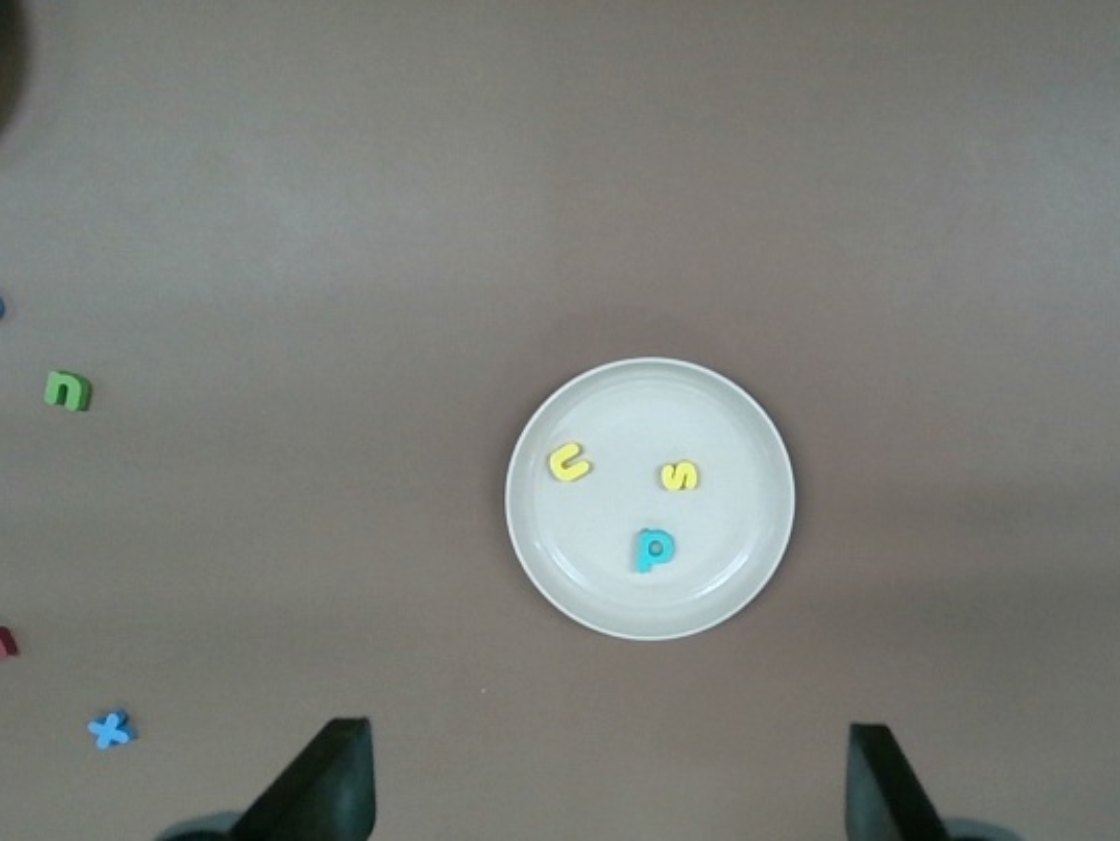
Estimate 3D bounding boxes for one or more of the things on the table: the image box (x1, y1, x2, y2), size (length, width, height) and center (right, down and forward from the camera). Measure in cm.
- white plate: [505, 359, 795, 641], [19.2, 19.1, 1.6], [6.3, 5.6, 56.3] cm

